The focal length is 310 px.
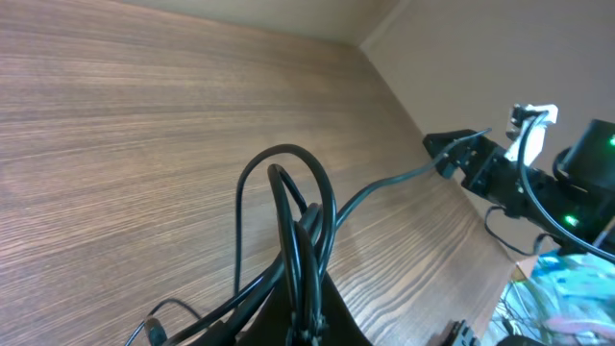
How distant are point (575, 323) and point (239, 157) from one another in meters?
2.447

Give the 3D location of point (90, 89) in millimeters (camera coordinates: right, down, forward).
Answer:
(-280, -108, 397)

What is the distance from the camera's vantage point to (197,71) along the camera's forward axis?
0.527m

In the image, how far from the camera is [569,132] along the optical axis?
28.18 inches

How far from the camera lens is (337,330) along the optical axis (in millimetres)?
59

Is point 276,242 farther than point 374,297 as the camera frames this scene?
No

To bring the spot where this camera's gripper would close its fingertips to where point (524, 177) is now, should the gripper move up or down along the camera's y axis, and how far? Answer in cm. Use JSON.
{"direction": "up", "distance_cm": 3.0}

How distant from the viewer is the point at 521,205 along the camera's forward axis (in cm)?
36.1

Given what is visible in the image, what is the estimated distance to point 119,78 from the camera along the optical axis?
43.0cm

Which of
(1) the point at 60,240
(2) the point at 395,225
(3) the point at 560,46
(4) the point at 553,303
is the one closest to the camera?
(1) the point at 60,240

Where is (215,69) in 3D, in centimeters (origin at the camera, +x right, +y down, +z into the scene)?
(-16.6, -18.6, 55.6)

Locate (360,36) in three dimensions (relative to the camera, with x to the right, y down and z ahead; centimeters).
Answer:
(16.4, -42.9, 96.8)

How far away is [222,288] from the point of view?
36.1cm

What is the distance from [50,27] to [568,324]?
8.958 ft

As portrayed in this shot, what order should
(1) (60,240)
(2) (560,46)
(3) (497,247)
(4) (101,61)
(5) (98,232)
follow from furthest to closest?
1. (3) (497,247)
2. (2) (560,46)
3. (4) (101,61)
4. (5) (98,232)
5. (1) (60,240)

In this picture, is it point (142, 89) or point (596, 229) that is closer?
point (596, 229)

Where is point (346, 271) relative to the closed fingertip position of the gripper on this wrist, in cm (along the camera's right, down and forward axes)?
(6.0, 11.8, 38.8)

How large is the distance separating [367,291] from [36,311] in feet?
1.309

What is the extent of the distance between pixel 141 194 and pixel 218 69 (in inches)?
11.46

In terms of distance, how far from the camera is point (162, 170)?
39.5cm

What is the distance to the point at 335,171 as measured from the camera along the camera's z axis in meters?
0.599

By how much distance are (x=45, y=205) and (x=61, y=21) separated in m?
0.281

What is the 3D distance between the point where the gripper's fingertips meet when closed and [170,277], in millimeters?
293

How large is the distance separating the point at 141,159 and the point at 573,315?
2563mm

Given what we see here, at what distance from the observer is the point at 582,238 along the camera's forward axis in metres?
0.316

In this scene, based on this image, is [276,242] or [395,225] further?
[395,225]

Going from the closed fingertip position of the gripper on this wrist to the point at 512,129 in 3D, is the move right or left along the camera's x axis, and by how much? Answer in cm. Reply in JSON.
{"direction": "right", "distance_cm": 26.2}
